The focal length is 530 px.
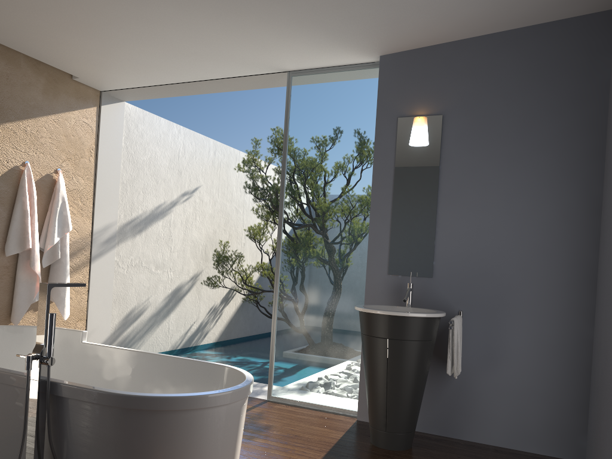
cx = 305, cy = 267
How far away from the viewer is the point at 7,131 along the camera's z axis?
15.7 ft

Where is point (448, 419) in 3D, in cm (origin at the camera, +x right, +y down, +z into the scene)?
(109, 116, 405)

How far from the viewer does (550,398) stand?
12.3ft

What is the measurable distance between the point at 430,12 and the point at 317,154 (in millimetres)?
1489

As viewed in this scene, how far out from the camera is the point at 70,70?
513 cm

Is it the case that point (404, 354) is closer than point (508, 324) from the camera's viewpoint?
Yes

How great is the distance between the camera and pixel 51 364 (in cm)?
240

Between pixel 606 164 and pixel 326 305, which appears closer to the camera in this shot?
pixel 606 164

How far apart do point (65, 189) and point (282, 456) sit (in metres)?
3.57

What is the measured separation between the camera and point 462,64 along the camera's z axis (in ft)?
13.3

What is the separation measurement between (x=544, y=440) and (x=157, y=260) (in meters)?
4.86

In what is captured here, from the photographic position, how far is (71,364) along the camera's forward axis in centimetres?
354

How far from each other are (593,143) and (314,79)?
7.66 ft

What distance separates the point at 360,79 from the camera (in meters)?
4.53

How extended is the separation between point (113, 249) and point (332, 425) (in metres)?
3.38

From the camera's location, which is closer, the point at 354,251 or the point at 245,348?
the point at 354,251

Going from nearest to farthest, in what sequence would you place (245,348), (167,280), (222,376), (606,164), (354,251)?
(222,376)
(606,164)
(354,251)
(167,280)
(245,348)

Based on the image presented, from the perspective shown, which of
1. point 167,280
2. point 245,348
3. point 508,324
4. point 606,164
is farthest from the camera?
point 245,348

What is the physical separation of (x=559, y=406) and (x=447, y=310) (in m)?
1.01

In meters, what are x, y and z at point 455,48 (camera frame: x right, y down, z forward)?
(1.15, -1.70, 4.09)

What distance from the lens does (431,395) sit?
4.11 metres

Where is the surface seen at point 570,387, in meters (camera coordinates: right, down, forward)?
(1.86, 0.84, 3.71)

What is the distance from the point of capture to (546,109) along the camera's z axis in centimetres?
382
